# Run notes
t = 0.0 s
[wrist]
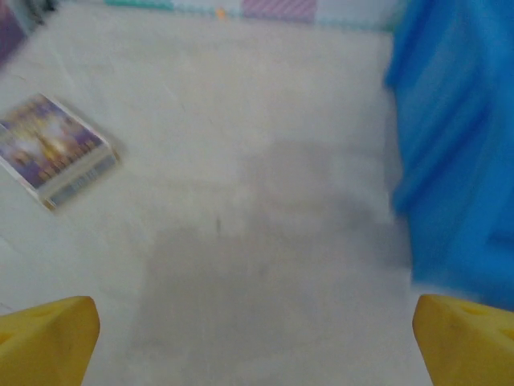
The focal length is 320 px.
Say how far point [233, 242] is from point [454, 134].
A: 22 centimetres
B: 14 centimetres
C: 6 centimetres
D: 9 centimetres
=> B
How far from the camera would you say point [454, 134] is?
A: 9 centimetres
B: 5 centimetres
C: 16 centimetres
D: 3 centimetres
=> C
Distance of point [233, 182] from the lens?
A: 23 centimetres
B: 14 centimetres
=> A
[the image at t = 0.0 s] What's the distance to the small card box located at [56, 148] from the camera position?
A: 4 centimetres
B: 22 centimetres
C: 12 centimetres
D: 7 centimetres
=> B
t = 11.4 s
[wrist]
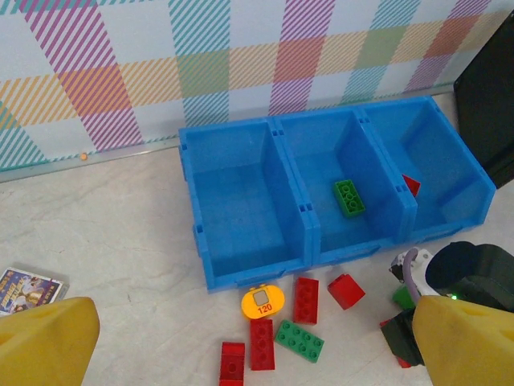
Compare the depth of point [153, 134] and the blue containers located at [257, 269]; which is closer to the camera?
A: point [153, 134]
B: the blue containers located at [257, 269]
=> B
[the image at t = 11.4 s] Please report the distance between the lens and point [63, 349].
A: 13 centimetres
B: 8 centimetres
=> B
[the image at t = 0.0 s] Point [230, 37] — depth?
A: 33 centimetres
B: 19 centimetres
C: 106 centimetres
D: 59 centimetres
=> A
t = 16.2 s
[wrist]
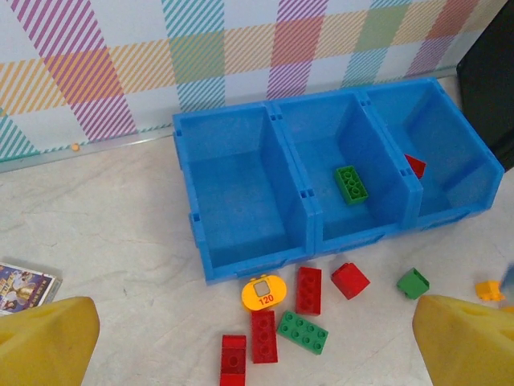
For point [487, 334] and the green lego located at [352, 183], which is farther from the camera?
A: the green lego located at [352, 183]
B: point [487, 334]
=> A
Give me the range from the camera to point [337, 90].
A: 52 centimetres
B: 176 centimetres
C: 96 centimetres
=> A
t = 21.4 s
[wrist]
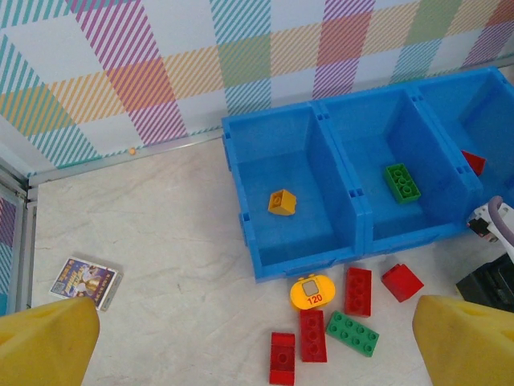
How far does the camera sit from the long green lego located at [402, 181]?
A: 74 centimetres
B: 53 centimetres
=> B
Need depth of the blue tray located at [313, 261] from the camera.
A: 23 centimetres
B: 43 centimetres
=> B
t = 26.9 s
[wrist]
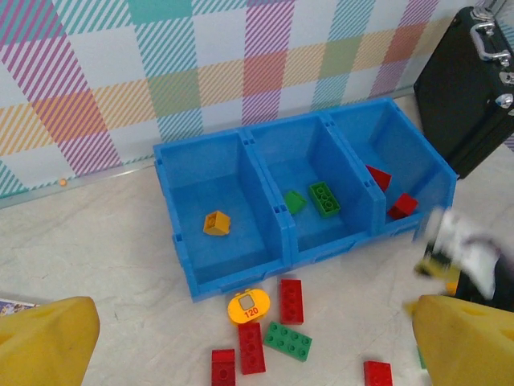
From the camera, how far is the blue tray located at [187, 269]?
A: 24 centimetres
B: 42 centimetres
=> B
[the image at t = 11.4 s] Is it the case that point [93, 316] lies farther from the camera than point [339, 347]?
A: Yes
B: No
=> B
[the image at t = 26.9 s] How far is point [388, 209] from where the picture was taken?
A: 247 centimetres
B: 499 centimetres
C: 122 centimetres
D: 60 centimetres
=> D
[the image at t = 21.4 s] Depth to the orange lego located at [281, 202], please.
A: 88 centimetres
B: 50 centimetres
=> B
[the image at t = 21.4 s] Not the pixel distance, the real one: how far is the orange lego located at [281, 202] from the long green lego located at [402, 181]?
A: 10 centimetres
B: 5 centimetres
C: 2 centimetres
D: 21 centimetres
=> D
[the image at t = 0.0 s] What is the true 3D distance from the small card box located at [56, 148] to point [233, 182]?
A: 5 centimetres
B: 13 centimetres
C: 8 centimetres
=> B
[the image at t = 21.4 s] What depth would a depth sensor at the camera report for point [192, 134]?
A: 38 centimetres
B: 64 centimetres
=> B
